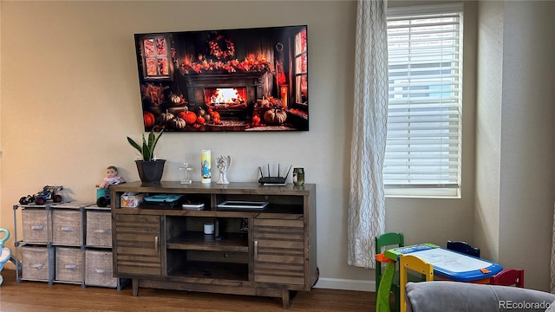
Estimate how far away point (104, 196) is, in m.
3.416
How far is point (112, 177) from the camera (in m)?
3.508
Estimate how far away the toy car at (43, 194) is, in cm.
356.4
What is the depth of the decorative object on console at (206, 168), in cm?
326.2
